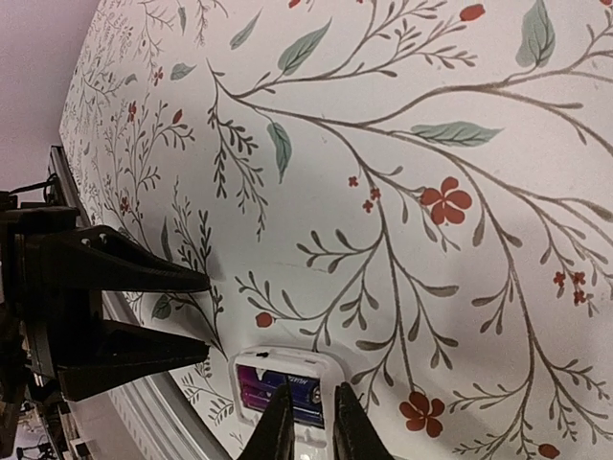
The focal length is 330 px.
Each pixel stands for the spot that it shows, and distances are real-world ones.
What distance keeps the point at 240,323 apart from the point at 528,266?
124 mm

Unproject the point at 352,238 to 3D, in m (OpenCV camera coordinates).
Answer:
(0.016, 0.004, 0.115)

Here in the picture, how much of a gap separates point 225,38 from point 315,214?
117 millimetres

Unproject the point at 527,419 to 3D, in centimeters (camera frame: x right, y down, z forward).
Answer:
(7.0, 6.1, 7.6)

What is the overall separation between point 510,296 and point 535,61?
7.2 cm

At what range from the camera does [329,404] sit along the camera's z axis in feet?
0.346

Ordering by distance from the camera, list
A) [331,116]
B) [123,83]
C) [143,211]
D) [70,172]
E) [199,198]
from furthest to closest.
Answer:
[70,172], [123,83], [143,211], [199,198], [331,116]

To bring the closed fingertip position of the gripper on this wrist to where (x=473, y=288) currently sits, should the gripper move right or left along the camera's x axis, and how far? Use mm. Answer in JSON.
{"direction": "right", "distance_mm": 49}

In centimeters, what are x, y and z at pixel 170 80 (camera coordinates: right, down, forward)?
(-9.3, -9.9, 19.3)

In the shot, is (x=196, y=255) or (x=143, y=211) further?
(x=143, y=211)

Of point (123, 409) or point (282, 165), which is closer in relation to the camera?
point (282, 165)

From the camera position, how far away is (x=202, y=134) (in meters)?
0.167

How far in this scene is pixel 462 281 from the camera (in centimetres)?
9.2

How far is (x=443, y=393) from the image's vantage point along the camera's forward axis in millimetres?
94

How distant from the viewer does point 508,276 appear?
8.3cm

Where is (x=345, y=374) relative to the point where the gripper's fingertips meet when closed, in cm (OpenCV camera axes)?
(1.3, 0.4, 2.3)

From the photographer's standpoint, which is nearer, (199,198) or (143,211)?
(199,198)

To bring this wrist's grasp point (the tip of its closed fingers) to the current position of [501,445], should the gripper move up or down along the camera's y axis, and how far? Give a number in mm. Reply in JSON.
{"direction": "down", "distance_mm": 21}

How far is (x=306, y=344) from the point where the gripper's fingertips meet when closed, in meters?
0.035

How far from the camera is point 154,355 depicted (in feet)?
0.457

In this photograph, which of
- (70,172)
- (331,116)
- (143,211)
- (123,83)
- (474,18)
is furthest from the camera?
(70,172)

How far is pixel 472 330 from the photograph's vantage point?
0.294 ft

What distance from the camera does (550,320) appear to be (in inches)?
2.95

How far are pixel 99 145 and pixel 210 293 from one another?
0.232 metres

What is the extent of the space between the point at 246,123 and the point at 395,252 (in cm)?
9.1

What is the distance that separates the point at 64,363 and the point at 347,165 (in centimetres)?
15.5

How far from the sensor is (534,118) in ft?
0.252
